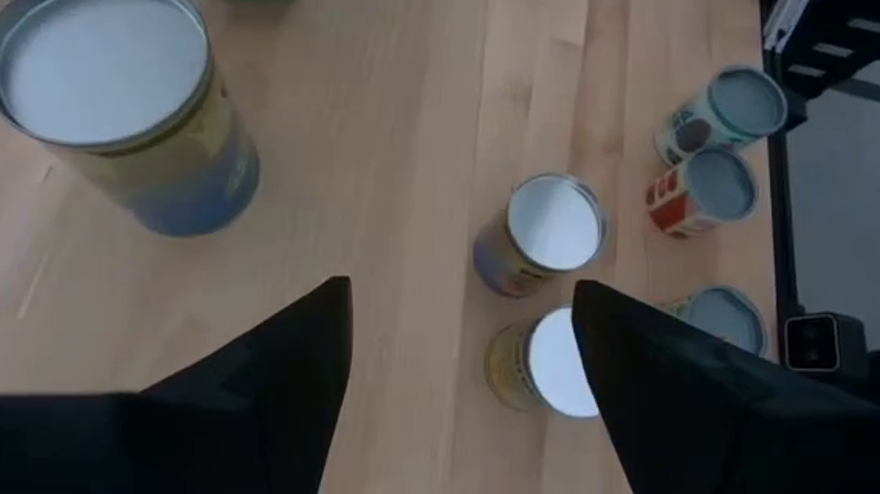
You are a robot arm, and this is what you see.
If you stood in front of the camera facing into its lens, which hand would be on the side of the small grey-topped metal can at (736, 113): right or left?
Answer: left
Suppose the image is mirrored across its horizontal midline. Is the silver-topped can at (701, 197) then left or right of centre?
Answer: right
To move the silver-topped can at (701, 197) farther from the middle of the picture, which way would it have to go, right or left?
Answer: right
